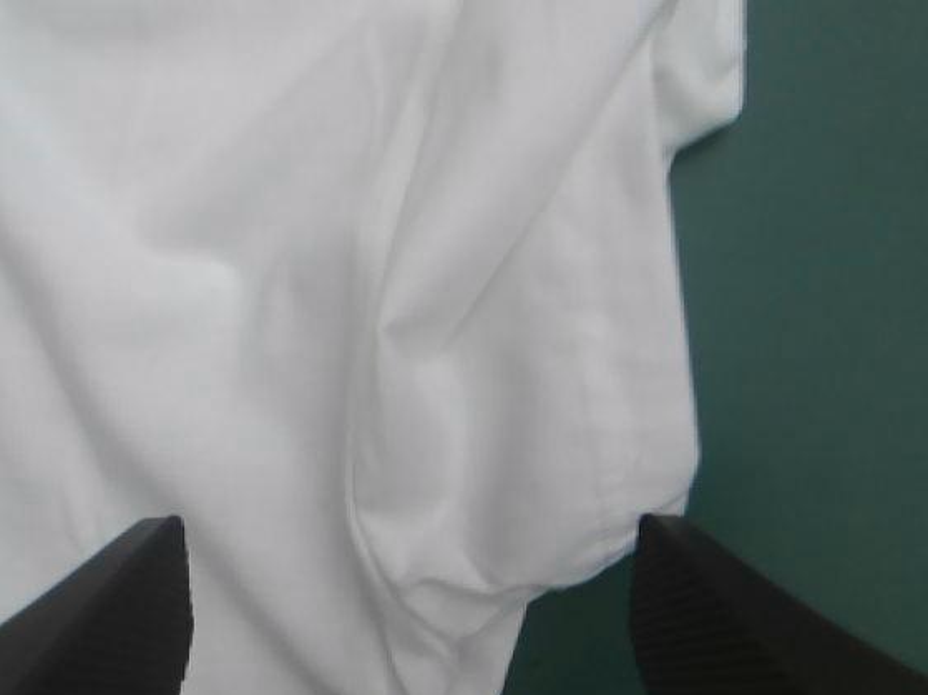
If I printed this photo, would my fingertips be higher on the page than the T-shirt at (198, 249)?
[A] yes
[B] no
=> [B] no
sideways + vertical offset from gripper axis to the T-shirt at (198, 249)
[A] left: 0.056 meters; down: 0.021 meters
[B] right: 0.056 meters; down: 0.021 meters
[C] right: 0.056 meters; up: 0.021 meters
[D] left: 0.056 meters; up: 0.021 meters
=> [D] left: 0.056 meters; up: 0.021 meters
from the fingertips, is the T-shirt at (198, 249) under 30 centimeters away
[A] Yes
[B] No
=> [A] Yes
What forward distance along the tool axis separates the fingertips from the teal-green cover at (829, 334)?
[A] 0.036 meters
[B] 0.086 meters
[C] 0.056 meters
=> [B] 0.086 meters
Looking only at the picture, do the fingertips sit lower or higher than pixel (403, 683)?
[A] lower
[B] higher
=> [B] higher
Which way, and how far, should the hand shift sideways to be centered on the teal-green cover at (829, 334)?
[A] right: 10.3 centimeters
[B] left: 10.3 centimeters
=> [A] right: 10.3 centimeters
